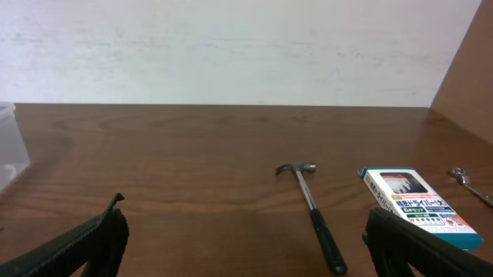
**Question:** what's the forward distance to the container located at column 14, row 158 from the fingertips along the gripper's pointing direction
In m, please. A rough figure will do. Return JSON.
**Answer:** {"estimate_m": 0.23}

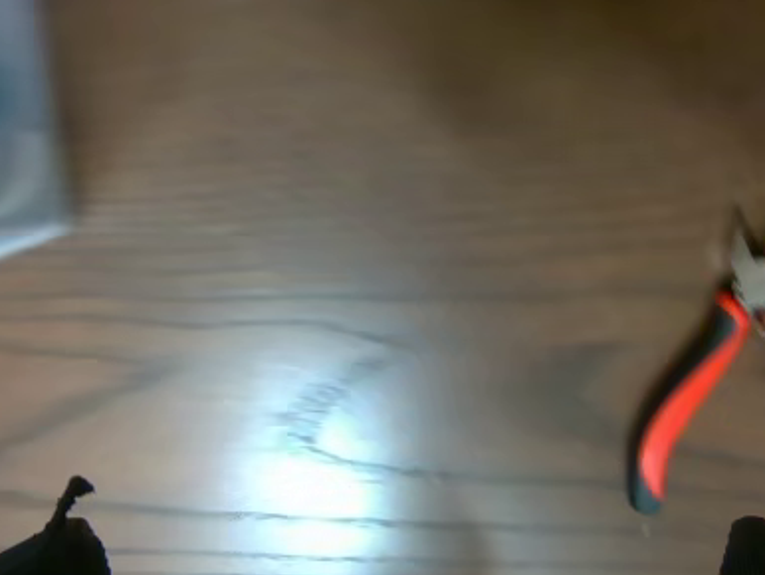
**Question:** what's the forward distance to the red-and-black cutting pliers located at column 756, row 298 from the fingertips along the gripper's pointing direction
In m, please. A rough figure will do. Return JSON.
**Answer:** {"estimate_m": 0.12}

